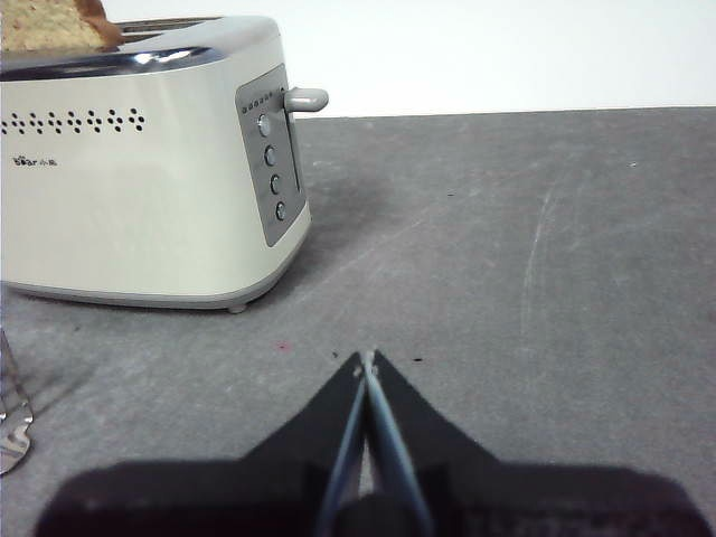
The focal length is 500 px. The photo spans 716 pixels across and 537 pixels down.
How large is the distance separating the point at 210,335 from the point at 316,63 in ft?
1.742

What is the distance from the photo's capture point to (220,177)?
1.012ft

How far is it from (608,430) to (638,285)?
138 millimetres

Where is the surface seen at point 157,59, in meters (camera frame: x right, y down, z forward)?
(-0.111, -0.109, 0.268)

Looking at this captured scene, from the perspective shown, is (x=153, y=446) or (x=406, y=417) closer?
(x=406, y=417)

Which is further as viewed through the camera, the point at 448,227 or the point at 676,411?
the point at 448,227

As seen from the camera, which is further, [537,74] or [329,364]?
[537,74]

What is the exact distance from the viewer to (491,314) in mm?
342

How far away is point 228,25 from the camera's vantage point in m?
0.330

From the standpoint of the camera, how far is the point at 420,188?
53.0 cm

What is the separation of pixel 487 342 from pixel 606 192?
9.96 inches

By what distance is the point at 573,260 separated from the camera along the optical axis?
0.390 metres

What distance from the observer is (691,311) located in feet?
1.072

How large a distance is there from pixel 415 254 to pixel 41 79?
0.902 feet

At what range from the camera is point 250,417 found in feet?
0.925

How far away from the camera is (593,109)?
706 millimetres

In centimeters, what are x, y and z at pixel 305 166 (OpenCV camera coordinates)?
(-7.4, -12.3, 61.4)

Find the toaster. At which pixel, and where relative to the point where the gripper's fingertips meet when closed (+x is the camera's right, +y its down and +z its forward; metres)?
(139,167), offset (-0.134, -0.088, 0.173)
